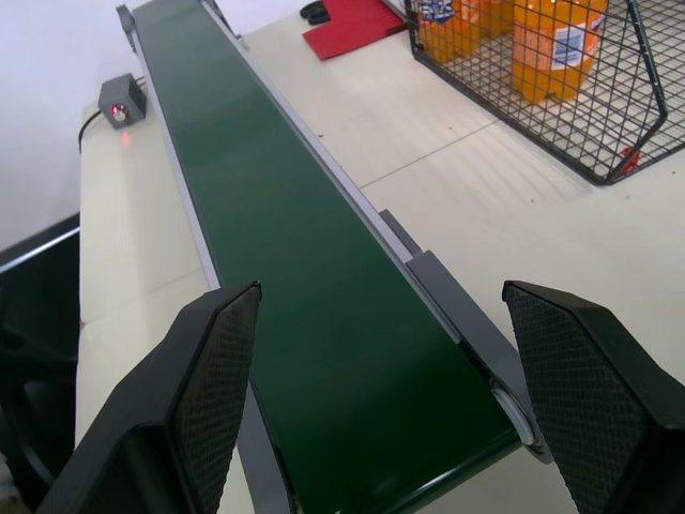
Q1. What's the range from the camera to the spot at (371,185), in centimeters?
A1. 32.8 cm

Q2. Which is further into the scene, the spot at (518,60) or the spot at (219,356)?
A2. The spot at (518,60)

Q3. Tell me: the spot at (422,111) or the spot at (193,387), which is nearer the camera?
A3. The spot at (193,387)

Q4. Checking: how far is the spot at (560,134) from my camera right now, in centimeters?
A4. 30.3 cm

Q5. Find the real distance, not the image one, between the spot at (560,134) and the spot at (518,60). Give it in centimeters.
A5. 7.1 cm

